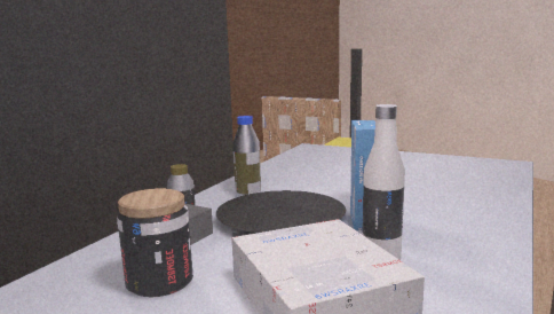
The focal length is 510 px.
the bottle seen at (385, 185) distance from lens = 71cm
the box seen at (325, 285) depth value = 56cm
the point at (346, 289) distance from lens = 55cm
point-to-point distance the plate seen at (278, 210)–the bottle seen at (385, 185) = 31cm
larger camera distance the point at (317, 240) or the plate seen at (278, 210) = The plate seen at (278, 210)
